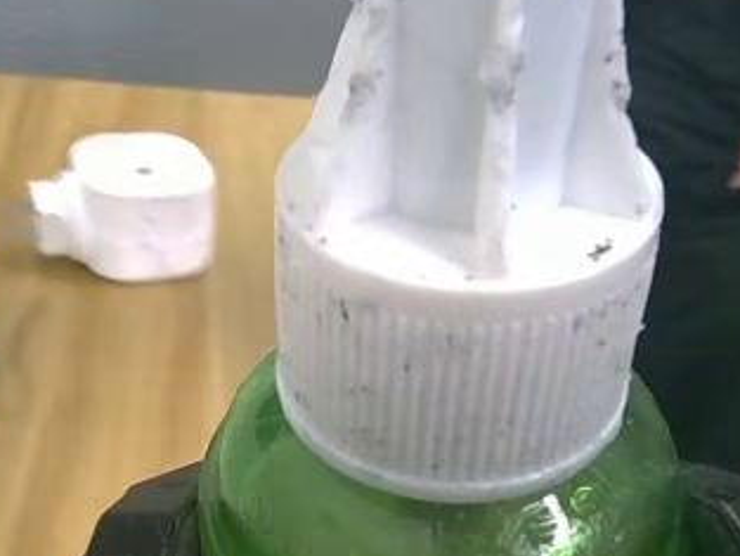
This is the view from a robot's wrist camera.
In the frame, the mosquito repellent heater relative to the white ribbed cap @ [466, 360] is on the left.
For the white ribbed cap @ [466, 360] versus the mosquito repellent heater in the camera frame, the vertical direction is down.
the white ribbed cap @ [466, 360] is the destination; in depth from the camera, the mosquito repellent heater goes closer
